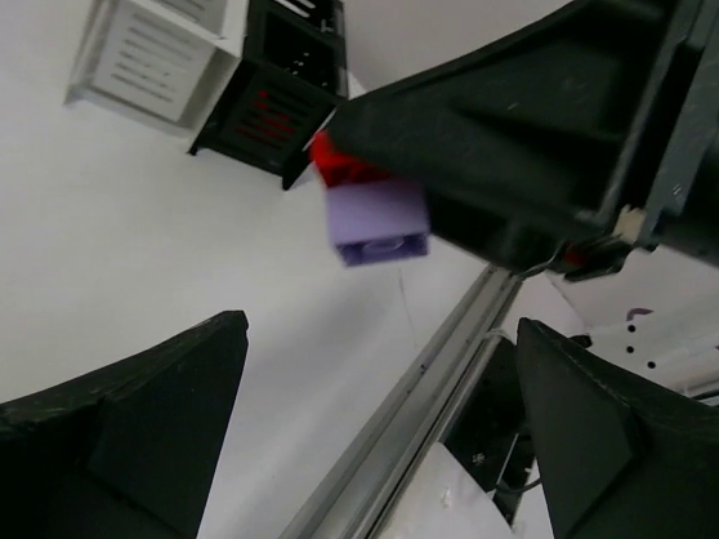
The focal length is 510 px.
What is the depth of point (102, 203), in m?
0.416
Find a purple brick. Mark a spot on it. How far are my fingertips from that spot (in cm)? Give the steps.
Where the fingertips would meet: pixel (377, 328), depth ~ 14.9 cm
Purple brick: pixel (376, 221), depth ~ 15.9 cm
Forward = object depth - fingertip depth = 15.9 - 14.9 = 1.0 cm
Right of the fingertips ~ -0.1 cm
Down from the fingertips ~ -3.2 cm
Straight-line distance = sqrt(forward**2 + right**2 + down**2) = sqrt(1.0**2 + (-0.1)**2 + (-3.2)**2) = 3.4 cm
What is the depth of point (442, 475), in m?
0.492
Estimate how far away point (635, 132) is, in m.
0.128
